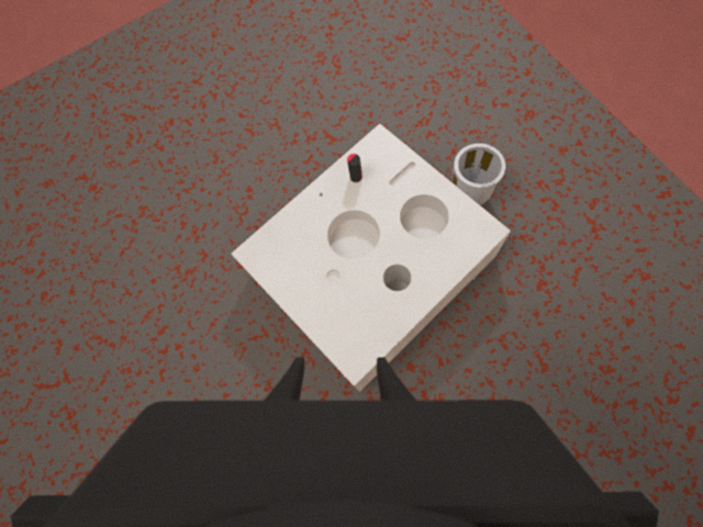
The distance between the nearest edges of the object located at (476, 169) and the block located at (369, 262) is 0.8 centimeters.
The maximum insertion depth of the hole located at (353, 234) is 2.0 centimeters.
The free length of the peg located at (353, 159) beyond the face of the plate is 3.0 centimeters.
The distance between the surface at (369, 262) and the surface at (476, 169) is 15.7 centimeters.
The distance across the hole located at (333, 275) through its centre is 1.2 centimeters.
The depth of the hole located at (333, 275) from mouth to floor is 0.4 centimeters.
